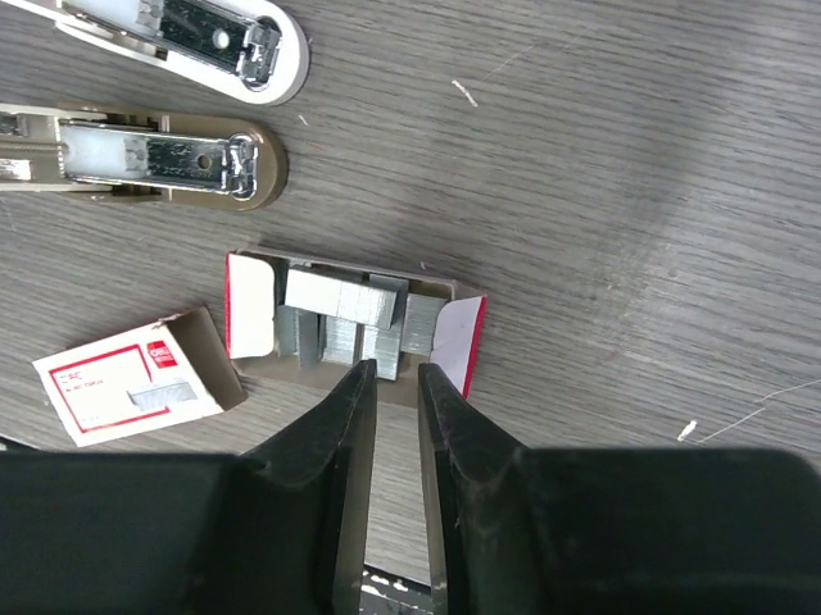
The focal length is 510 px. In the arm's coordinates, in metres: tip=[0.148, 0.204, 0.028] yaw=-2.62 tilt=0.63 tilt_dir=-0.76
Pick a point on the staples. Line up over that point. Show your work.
Staples: at (340, 320)
Spot straight below the gripper: (403, 361)
Error right in the picture ≈ -0.021 m
Error up in the picture ≈ 0.011 m
Picture right, in the arm's axes = (cos(yaw), sin(yaw)) = (cos(-2.62), sin(-2.62)) = (-0.867, -0.498)
Picture up, in the arm's axes = (-sin(yaw), cos(yaw)) = (0.498, -0.867)
Move = error right × picture right + error up × picture up = -0.021 × (-0.867, -0.498) + 0.011 × (0.498, -0.867) = (0.024, 0.001) m
New position = tip + move = (0.148, 0.204) + (0.024, 0.001) = (0.172, 0.205) m
Distance to move = √(0.024² + 0.001²) = 0.024 m
Lined up before moving (within 0.02 m)? 0.024 ≥ 0.02, so no
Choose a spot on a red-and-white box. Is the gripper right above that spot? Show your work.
Red-and-white box: at (135, 378)
Spot straight below the gripper: (403, 361)
Error right in the picture ≈ -0.094 m
Error up in the picture ≈ -0.012 m
Picture right, in the arm's axes = (cos(yaw), sin(yaw)) = (cos(-2.62), sin(-2.62)) = (-0.867, -0.498)
Picture up, in the arm's axes = (-sin(yaw), cos(yaw)) = (0.498, -0.867)
Move = error right × picture right + error up × picture up = -0.094 × (-0.867, -0.498) + (-0.012) × (0.498, -0.867) = (0.076, 0.057) m
New position = tip + move = (0.148, 0.204) + (0.076, 0.057) = (0.224, 0.261) m
Distance to move = √(0.076² + 0.057²) = 0.095 m
Lined up (within 0.02 m)? 0.095 ≥ 0.02, so no
